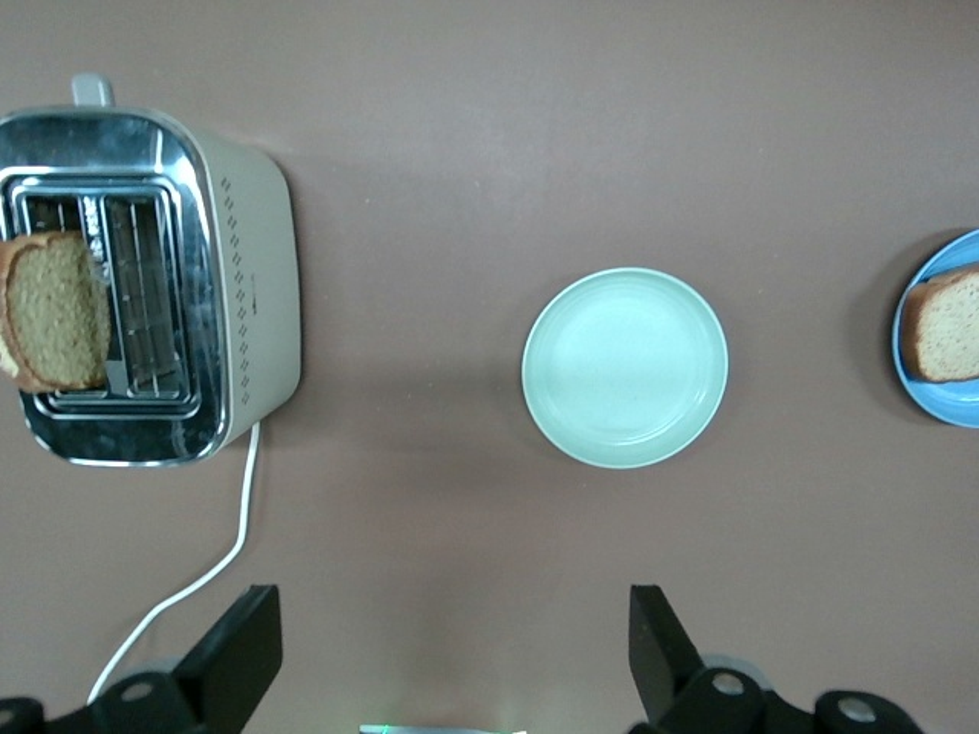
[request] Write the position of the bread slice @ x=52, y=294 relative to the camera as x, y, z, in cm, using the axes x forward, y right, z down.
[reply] (38.9, -29.3, -5.3)
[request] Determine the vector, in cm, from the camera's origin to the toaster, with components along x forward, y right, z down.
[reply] (39.2, -20.9, -10.9)
